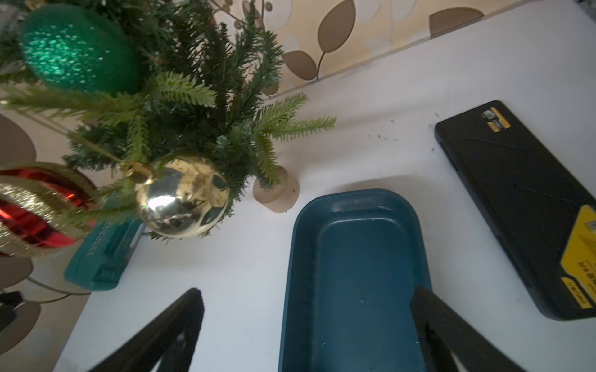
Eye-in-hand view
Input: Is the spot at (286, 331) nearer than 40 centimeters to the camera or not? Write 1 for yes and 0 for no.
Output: 1
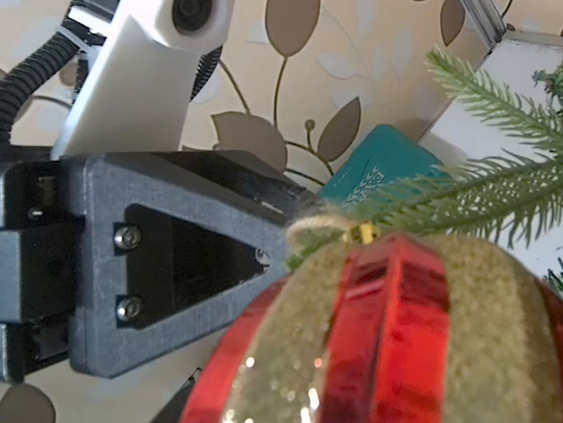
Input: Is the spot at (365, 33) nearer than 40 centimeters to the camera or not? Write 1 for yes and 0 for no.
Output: 0
